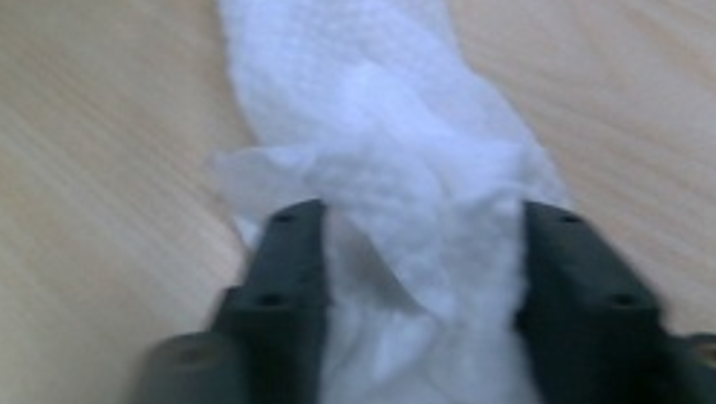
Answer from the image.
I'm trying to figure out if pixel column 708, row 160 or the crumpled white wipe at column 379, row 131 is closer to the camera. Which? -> the crumpled white wipe at column 379, row 131
